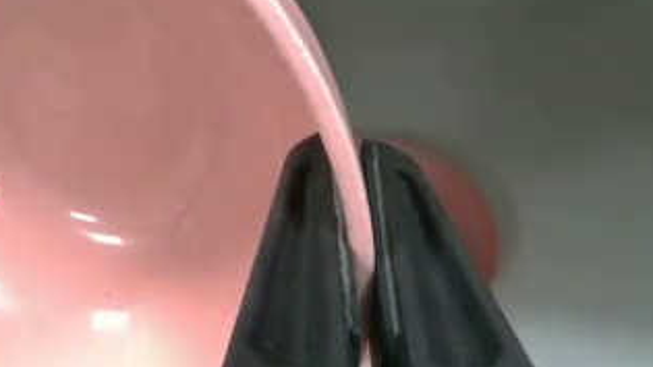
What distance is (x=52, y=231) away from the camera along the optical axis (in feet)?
0.554

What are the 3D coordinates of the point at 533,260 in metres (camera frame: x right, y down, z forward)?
(0.131, 0.049, 0.433)

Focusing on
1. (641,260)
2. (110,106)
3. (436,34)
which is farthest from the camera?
(436,34)

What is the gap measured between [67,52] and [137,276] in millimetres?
57

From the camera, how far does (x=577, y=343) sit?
15.27 inches

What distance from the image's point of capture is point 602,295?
41.1 centimetres

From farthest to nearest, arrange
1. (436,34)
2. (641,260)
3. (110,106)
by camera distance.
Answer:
1. (436,34)
2. (641,260)
3. (110,106)

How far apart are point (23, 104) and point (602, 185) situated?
0.421 metres

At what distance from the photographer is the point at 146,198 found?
161 millimetres

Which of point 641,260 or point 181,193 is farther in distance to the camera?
point 641,260

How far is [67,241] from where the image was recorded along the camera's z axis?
169 millimetres

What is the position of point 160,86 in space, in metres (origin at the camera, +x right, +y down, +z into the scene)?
(-0.036, -0.021, 0.145)

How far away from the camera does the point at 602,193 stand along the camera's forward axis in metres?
0.475

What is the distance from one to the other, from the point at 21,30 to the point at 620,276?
1.255ft

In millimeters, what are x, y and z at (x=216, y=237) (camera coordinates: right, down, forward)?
(-25, 13, 154)

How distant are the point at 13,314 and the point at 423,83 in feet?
1.487

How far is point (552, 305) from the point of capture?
0.407 meters

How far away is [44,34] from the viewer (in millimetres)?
145

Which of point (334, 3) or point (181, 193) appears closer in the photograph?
point (181, 193)

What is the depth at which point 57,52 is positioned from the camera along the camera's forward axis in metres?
0.147

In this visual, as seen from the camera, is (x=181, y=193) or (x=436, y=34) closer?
(x=181, y=193)

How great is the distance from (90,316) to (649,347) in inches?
12.94

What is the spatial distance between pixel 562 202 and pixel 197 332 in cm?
36.9
